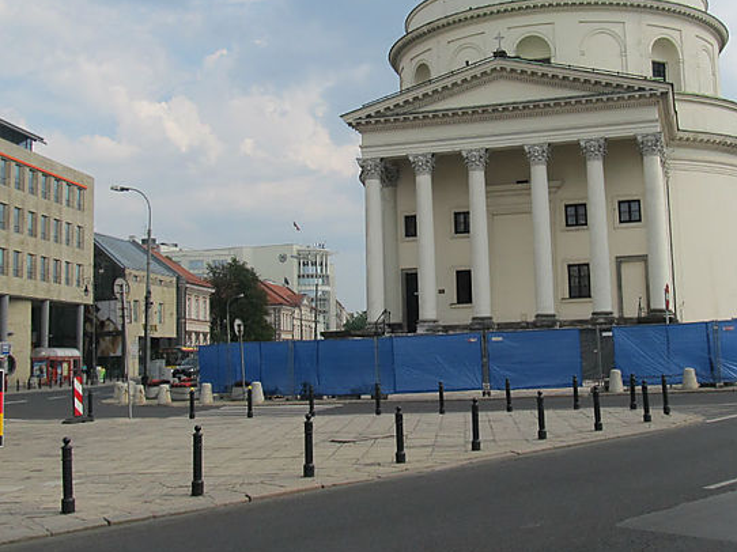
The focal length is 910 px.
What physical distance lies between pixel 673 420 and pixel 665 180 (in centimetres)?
3348

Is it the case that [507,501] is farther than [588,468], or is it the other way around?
[588,468]

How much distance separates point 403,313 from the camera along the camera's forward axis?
50514mm

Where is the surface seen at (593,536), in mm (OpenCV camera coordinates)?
(2145, 2475, 8654)

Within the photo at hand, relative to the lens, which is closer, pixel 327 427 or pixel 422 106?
pixel 327 427

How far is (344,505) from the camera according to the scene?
455 inches

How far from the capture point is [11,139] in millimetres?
74281

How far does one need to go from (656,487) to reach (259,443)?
10.1 metres

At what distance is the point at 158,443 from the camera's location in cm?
2033

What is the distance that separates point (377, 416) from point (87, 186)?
60.7 meters

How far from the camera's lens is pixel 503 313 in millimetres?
49714

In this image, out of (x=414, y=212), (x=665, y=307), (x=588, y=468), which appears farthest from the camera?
(x=414, y=212)

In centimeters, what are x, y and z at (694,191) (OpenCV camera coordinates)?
(1982, -516, 5397)

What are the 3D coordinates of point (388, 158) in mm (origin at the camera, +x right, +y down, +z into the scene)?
(1061, -6175, 47736)

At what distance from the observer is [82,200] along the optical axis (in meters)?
78.4

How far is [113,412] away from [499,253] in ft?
78.8

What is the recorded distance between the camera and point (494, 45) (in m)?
53.5

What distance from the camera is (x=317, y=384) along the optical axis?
34.4 m

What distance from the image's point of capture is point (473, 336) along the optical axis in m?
32.9

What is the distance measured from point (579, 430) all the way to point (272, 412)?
40.5 ft

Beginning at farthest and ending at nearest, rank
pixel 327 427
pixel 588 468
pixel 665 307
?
pixel 665 307
pixel 327 427
pixel 588 468

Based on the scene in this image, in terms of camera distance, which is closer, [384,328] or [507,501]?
[507,501]

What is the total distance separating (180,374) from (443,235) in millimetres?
17613
